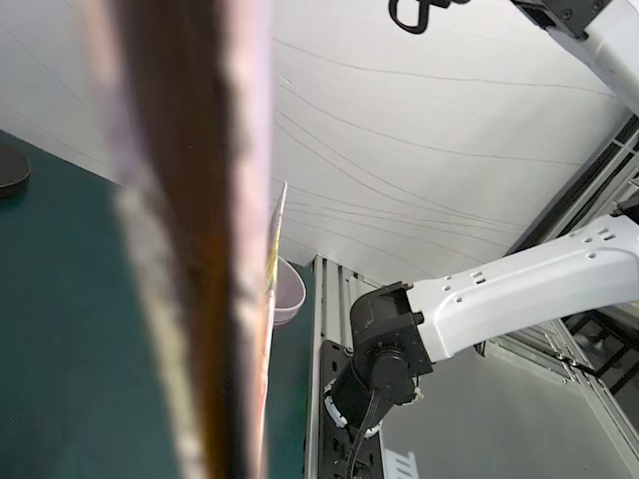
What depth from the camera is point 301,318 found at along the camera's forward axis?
0.63m

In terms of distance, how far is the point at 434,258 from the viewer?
793mm

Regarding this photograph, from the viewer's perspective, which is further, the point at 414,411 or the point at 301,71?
the point at 301,71

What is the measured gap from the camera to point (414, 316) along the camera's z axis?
43.9 cm

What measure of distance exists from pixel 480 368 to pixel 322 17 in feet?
1.77

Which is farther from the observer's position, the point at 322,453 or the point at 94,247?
the point at 94,247

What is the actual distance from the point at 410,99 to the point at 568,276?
1.128 ft

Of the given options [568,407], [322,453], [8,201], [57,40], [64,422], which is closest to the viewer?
[64,422]

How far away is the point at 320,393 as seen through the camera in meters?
0.52

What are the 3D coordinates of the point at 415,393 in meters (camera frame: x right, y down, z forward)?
(0.090, 0.142, 0.459)

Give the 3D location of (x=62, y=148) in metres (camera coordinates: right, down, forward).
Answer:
(-0.423, -0.141, 0.690)

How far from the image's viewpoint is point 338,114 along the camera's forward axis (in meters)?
0.68

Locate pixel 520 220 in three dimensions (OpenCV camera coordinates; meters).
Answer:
(0.303, -0.026, 0.764)

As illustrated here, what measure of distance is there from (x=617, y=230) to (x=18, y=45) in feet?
2.52

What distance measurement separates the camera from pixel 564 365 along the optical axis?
903 millimetres

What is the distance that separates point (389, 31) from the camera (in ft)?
2.08

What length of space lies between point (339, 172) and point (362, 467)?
1.336 feet

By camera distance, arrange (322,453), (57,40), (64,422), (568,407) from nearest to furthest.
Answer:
(64,422)
(322,453)
(57,40)
(568,407)

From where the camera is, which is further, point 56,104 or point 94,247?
point 56,104

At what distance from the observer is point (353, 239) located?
774mm

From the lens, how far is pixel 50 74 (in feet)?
2.11

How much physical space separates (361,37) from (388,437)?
47.9 cm

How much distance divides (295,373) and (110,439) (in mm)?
233
